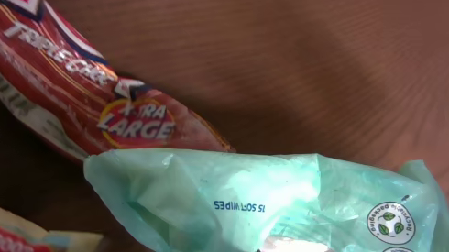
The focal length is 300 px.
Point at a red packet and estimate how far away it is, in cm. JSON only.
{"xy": [88, 87], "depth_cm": 11.7}
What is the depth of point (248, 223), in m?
0.080
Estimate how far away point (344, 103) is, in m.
0.237
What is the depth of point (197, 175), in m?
0.080
